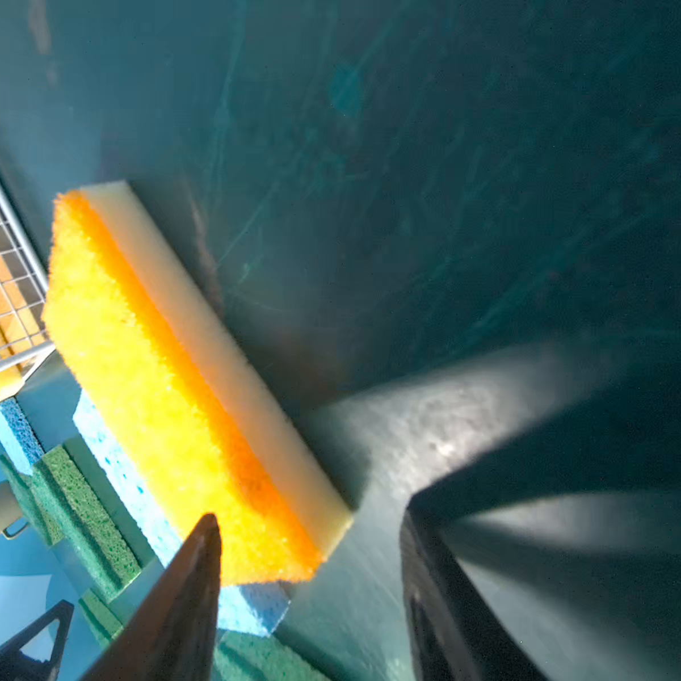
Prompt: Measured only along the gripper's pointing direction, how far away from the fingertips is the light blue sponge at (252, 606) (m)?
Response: 0.021m

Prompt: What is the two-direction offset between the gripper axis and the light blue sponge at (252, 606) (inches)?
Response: left by 0.7in and down by 2.6in

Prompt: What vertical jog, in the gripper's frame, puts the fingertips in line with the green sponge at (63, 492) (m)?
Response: down by 0.158m

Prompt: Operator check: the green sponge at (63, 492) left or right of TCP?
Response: left

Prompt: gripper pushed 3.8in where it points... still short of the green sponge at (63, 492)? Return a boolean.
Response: true

